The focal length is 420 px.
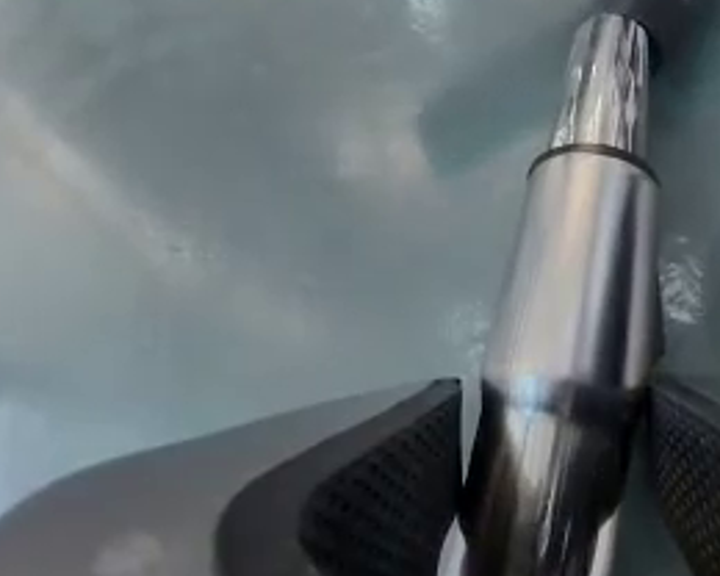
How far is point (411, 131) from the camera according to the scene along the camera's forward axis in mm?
160

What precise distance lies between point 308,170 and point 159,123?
97 mm

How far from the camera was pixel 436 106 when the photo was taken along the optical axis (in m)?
0.161

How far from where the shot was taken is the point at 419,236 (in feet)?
0.477

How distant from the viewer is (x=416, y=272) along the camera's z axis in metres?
0.142

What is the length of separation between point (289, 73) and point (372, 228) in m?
0.096

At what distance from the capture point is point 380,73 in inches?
6.89

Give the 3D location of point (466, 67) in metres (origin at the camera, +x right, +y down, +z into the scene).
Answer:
(0.041, -0.095, 0.163)

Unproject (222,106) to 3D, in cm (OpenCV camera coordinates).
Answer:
(-6.9, -8.0, 19.7)

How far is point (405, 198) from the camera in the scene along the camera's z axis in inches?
5.96

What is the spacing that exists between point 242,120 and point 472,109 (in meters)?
0.103

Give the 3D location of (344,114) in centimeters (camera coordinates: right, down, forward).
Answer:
(-1.0, -7.1, 17.2)

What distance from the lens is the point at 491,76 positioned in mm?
158

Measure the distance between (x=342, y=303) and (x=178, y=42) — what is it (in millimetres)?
193

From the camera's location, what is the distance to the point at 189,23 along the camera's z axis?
0.235 m

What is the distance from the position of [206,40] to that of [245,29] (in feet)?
0.079

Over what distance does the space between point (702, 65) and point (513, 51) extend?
0.094 meters

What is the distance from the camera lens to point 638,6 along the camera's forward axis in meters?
0.106
